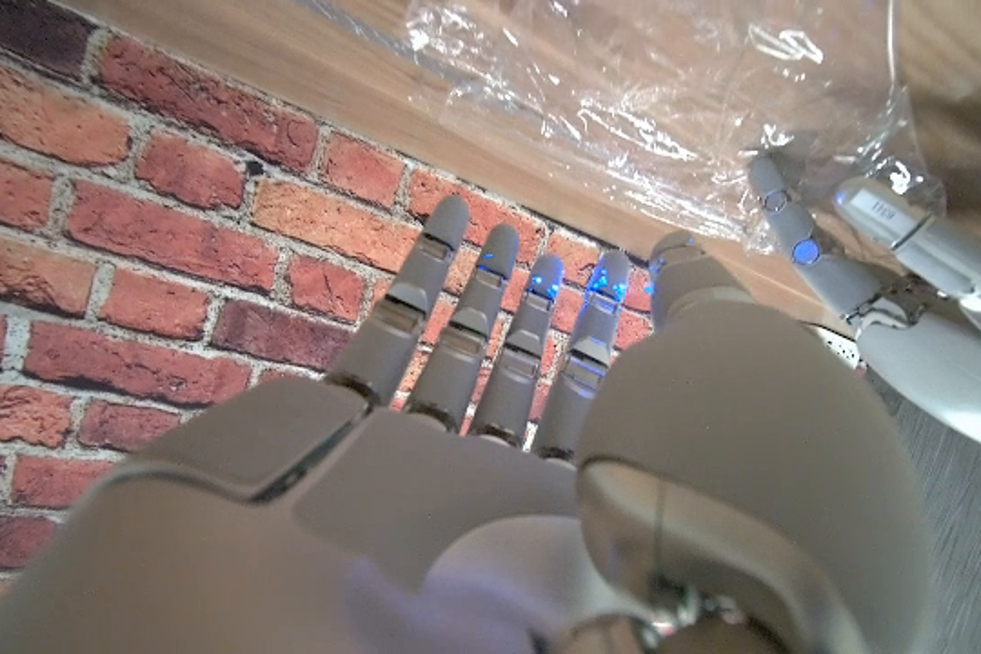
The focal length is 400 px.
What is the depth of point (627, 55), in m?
0.188
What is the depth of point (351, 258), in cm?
49.6
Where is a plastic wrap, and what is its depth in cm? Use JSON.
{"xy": [651, 88], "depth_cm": 20.6}
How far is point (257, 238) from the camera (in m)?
0.456
